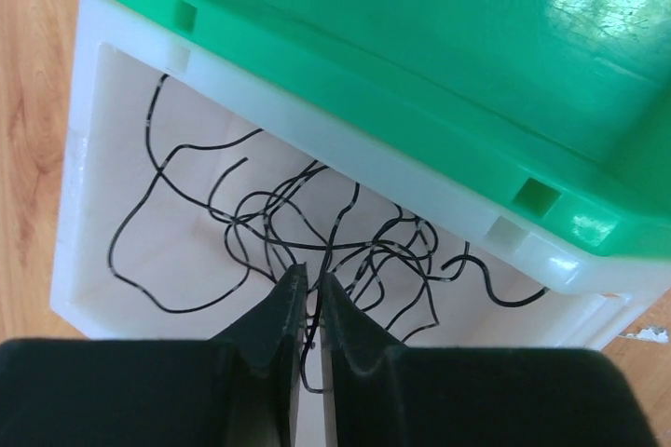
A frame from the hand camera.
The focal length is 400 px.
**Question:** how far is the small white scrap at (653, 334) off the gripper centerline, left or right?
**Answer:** Right 13.1 cm

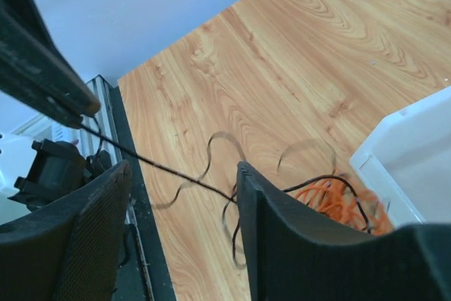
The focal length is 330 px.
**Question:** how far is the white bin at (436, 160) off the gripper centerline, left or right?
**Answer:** Right 25.1 cm

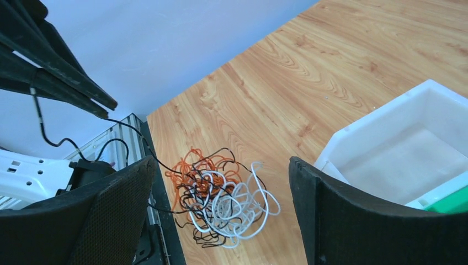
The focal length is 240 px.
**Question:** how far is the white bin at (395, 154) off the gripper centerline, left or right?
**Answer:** Right 24.1 cm

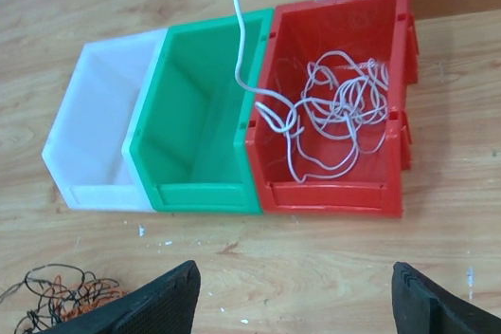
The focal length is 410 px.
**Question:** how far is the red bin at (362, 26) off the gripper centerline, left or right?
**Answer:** Right 4.9 cm

